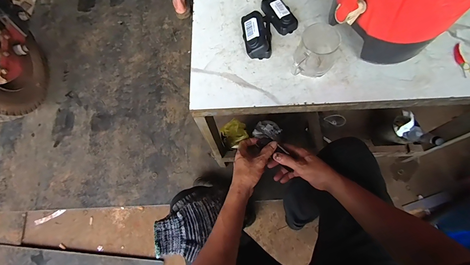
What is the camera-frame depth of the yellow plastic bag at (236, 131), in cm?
96.5
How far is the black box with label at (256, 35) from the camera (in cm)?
57.5
